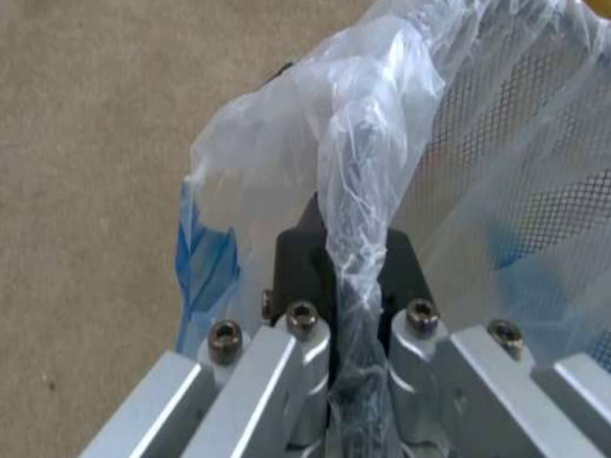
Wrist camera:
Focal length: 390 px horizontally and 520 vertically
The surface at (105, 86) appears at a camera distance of 43.8 cm.
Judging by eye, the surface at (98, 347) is 36.0 cm from the camera.
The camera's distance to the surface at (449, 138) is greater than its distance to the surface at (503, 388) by 11.8 cm.
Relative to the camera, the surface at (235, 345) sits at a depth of 9.1 cm.
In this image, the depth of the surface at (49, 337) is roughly 34.7 cm.
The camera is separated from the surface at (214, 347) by 9.0 cm.
